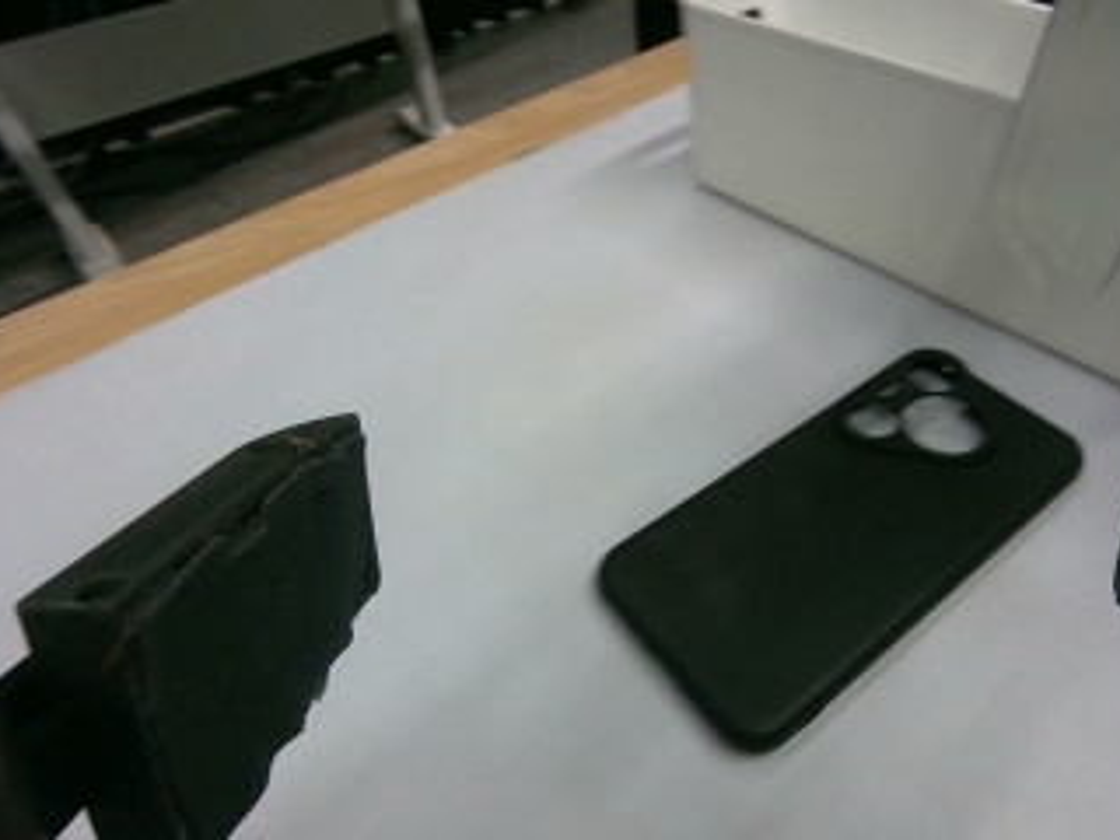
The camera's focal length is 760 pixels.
Prompt: If you swept your gaze across the photo from one side edge to the other, which edge, left or right, should you start from to reach the phone as early as possible?
Response: right

Prompt: If the long white bin at (x=852, y=92) swapped spots with whatever lies at the centre of the frame, would the long white bin at (x=852, y=92) head right or left?
Response: left

Prompt: Would the horizontal pixel coordinate of the centre be smaller than that of the phone?
Response: yes

